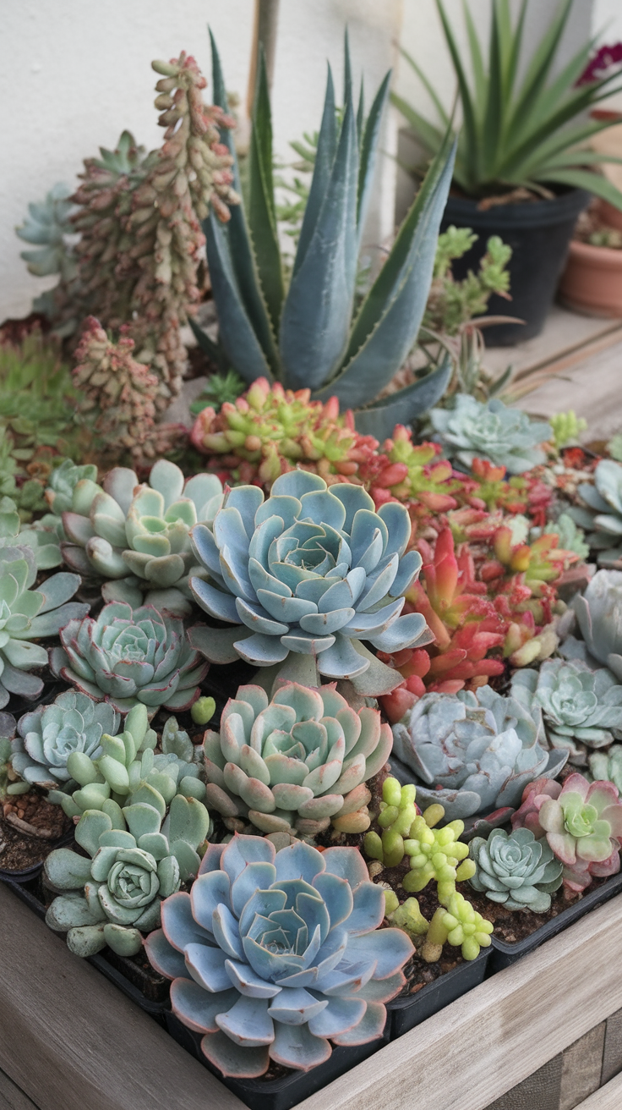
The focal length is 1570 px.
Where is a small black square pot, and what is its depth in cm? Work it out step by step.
Pixel: (436, 995)
Opposite edges: (387, 1028), (491, 953)
Apparent size = sqrt((491 - 387)**2 + (1028 - 953)**2) = 128 px
Actual size ~ 7.6 cm
Distance from the camera = focal length * actual size / apparent size = 1570 * 7.6 / 128 = 93.2 cm
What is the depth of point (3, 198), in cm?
140.0
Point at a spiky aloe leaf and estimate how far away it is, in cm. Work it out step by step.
Pixel: (324, 277)
Opposite edges: (302, 387), (351, 96)
Apparent size = sqrt((351 - 302)**2 + (387 - 96)**2) = 295 px
Actual size ~ 23.2 cm
Distance from the camera = focal length * actual size / apparent size = 1570 * 23.2 / 295 = 123.5 cm
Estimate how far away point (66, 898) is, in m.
0.92
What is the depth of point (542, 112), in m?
1.74
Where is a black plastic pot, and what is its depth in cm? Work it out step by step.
Pixel: (528, 255)
Opposite edges: (510, 345), (525, 203)
Apparent size = sqrt((525 - 510)**2 + (345 - 203)**2) = 143 px
Actual size ~ 15.6 cm
Distance from the camera = focal length * actual size / apparent size = 1570 * 15.6 / 143 = 171.3 cm
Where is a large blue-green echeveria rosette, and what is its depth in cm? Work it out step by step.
Pixel: (278, 953)
Opposite edges: (148, 952), (409, 956)
Apparent size = sqrt((409 - 148)**2 + (956 - 952)**2) = 261 px
Actual size ~ 14.6 cm
Distance from the camera = focal length * actual size / apparent size = 1570 * 14.6 / 261 = 87.8 cm
